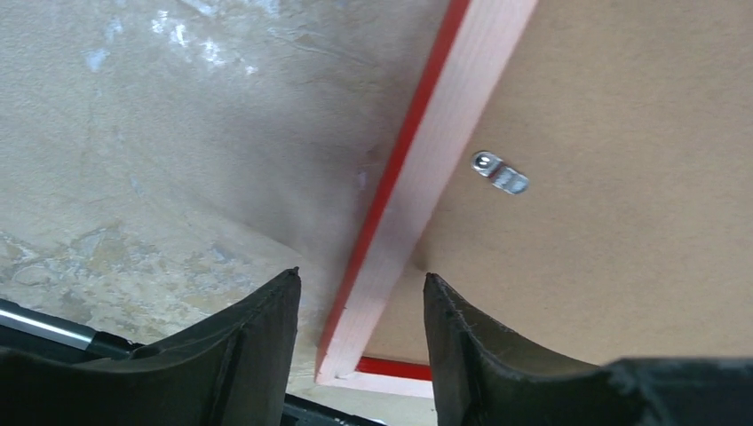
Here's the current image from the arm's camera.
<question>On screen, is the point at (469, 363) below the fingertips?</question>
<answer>yes</answer>
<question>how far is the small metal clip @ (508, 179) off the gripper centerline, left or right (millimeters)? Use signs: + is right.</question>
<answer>52</answer>
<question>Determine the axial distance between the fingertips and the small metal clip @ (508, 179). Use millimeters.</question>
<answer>17</answer>
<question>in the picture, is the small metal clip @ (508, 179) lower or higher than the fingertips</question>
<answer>higher</answer>
